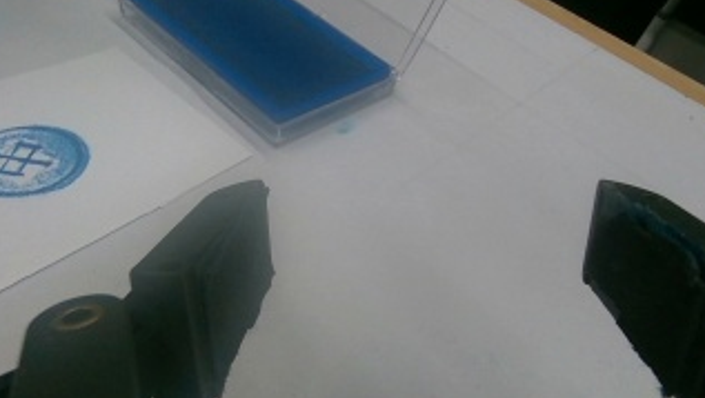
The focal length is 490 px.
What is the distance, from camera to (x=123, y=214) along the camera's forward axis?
0.628ft

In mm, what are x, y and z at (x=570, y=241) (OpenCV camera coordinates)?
(106, 21, 227)

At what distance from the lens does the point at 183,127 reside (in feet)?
0.76

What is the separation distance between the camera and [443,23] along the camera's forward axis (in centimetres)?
36.4

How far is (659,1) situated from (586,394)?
64.04 inches

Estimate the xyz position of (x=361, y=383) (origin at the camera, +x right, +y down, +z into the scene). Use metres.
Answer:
(0.003, 0.062, 0.162)

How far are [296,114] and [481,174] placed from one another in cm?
9.9

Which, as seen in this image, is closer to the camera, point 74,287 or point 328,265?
point 74,287

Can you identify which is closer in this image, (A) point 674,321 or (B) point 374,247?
(A) point 674,321

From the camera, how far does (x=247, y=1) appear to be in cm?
29.4

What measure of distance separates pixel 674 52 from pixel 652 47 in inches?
2.61

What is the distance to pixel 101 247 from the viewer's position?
180 mm

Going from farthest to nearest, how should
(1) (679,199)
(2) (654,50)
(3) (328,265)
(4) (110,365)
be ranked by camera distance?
1. (2) (654,50)
2. (1) (679,199)
3. (3) (328,265)
4. (4) (110,365)

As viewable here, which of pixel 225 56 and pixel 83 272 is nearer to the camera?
pixel 83 272

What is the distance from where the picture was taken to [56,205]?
189 millimetres

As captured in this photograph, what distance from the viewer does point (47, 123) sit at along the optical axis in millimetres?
217

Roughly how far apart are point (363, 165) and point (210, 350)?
16.7cm

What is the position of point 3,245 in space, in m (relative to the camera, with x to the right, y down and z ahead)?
(-0.119, 0.016, 0.174)

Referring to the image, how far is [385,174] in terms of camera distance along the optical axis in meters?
0.23

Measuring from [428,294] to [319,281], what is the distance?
1.71 inches

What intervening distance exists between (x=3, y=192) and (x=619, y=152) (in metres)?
0.31

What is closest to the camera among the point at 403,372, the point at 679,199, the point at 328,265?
the point at 403,372

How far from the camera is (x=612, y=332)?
7.63 inches
